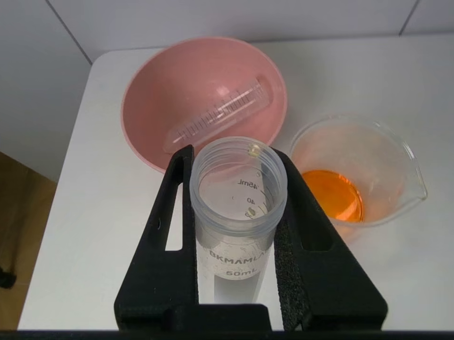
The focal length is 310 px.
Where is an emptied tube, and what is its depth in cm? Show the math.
Pixel: (247, 100)
Edges: (163, 148), (265, 90)
Span in pixels = sqrt((265 - 163)**2 + (148 - 90)**2) = 117 px
Actual span ~ 12.0 cm
Depth = focal length * actual span / span in pixels = 310 * 12.0 / 117 = 31.8 cm
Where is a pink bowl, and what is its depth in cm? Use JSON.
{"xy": [207, 65], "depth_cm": 32.3}
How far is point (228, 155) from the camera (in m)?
0.110
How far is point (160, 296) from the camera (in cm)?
6.8
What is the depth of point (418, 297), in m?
0.254
